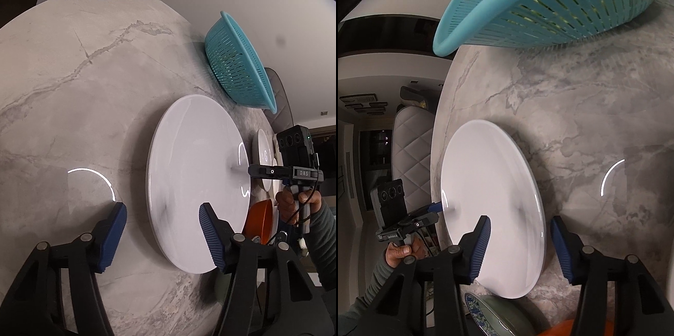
1. Where along the depth axis is the smaller white plate at 490,207, counting from the camera?
(a) 7.1 in
(b) 11.3 in
a
2. What's the range from the camera to the point at 469,228?
(a) 3.5 in
(b) 9.0 in
(c) 5.6 in
b
3. The smaller white plate at 490,207 to the padded chair at 413,144, how far?
(a) 10.7 in
(b) 15.7 in
(c) 23.1 in
c
4. Which is farther out, the padded chair at 413,144 or the point at 463,133?
(a) the point at 463,133
(b) the padded chair at 413,144
b
5. Check whether the distance from the camera to the point at 601,250 exceeds 2 in.
(a) Yes
(b) No
a
6. I'd like the distance from the camera to the point at 435,73.
(a) 27.7 in
(b) 58.1 in
(c) 121.7 in
(d) 255.1 in
b
7. Find the depth of the point at 520,277.
(a) 5.5 in
(b) 19.7 in
(c) 10.4 in
a
8. Length of the straight line joining the point at 435,73 and the point at 463,133?
(a) 7.6 in
(b) 72.2 in
(c) 16.2 in
(d) 34.2 in
b
